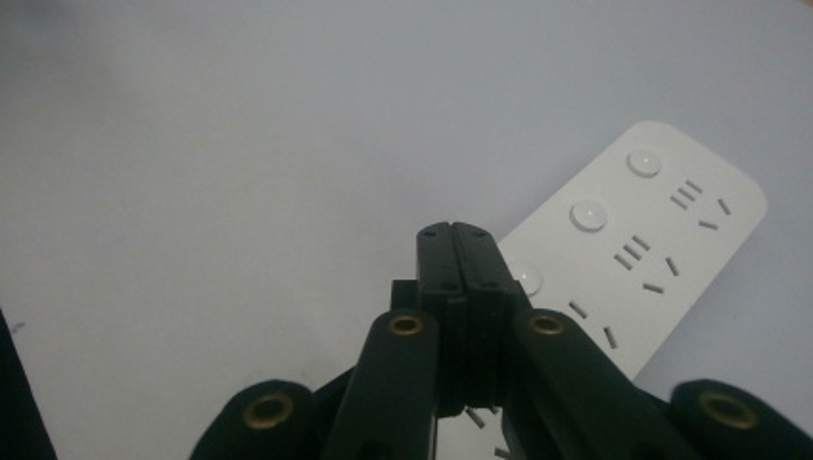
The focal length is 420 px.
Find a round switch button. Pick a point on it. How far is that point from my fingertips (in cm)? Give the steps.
Where the fingertips would meet: pixel (438, 254), depth ≈ 11.2 cm
Round switch button: pixel (587, 213), depth ≈ 17.0 cm
Ahead = object depth - fingertip depth = 17.0 - 11.2 = 5.8 cm
Right of the fingertips ≈ 6.6 cm
Down from the fingertips ≈ -1.3 cm
Distance = √(ahead² + right² + down²) = √(5.8² + 6.6² + (-1.3)²) = 8.9 cm
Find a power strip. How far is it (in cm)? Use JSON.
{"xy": [616, 253], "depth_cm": 16.3}
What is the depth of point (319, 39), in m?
0.269
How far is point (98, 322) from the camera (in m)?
0.177
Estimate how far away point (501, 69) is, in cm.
25.8
